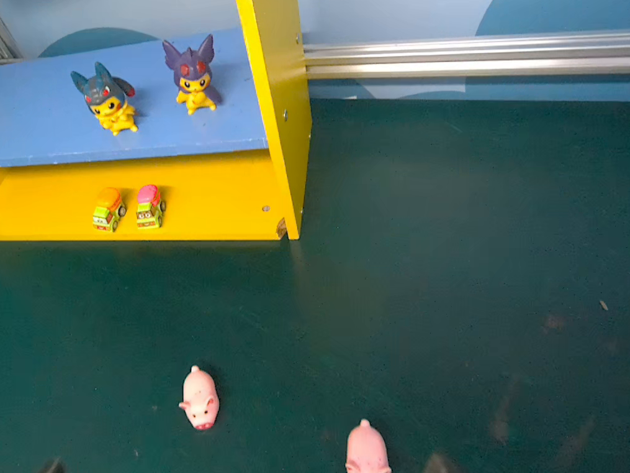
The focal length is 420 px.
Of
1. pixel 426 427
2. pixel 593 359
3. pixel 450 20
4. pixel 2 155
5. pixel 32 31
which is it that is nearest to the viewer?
pixel 426 427

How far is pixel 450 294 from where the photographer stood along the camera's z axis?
443mm

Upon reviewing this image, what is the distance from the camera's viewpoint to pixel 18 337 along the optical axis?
0.445 meters

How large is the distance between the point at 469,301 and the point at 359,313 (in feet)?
0.338

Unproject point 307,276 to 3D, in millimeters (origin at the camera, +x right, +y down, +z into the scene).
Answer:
(-12, 41, 468)

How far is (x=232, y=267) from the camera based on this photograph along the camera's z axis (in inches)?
19.03

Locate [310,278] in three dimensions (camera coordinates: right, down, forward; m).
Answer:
(-0.010, 0.042, 0.466)

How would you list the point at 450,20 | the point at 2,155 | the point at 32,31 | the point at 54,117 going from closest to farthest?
the point at 2,155 < the point at 54,117 < the point at 450,20 < the point at 32,31

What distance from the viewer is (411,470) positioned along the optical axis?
352 mm

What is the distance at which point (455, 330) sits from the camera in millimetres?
421

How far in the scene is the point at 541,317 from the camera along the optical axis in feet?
1.391

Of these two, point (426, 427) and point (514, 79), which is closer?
point (426, 427)

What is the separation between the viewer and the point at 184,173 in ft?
1.885

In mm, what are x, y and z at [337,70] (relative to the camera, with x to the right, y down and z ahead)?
(22, -203, 572)

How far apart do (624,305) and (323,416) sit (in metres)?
0.278

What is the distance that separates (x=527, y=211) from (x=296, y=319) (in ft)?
0.875

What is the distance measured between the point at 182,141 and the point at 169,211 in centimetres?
15.6

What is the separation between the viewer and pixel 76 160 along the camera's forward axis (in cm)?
41.9

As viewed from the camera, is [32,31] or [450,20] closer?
[450,20]

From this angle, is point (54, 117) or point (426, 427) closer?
point (426, 427)

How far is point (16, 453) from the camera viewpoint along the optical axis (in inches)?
14.41

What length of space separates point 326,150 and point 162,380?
0.349 meters

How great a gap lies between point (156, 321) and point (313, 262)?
0.620 feet
